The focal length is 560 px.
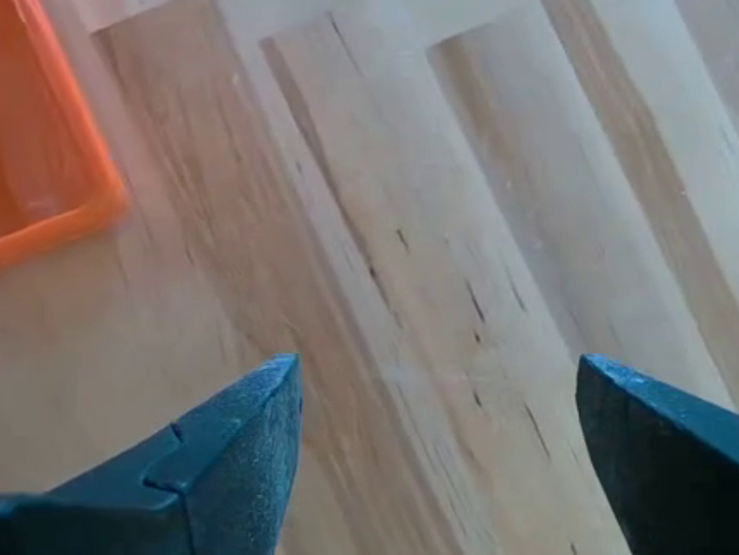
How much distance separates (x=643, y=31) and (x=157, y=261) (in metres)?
0.17

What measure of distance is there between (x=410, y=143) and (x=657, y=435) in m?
0.12

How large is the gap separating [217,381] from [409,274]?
6.6 cm

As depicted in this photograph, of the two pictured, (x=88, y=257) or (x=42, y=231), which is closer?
(x=42, y=231)

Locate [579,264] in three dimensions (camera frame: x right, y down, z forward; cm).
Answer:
(6.9, -0.4, 18.0)

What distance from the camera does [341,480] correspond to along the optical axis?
6.70 inches

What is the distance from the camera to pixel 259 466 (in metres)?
0.08

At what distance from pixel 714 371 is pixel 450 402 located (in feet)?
0.30

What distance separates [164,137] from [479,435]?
13.3 cm

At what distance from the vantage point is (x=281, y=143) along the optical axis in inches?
6.84

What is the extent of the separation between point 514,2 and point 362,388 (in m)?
0.14

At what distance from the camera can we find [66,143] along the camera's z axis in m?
0.17

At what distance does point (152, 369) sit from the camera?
167 mm

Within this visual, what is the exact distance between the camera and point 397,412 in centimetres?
17.3

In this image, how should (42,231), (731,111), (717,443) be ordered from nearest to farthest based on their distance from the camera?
(717,443) < (42,231) < (731,111)

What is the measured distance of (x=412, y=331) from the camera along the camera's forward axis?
0.17 meters

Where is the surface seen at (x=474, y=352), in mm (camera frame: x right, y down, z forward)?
(33, 24, 175)

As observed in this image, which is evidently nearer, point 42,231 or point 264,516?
point 264,516

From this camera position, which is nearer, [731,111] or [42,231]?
[42,231]

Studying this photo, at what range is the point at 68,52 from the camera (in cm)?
17.0

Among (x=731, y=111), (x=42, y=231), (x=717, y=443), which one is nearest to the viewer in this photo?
(x=717, y=443)

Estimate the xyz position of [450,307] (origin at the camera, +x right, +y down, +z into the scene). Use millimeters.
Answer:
(26, 10, 176)

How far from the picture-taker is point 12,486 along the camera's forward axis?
0.16 meters
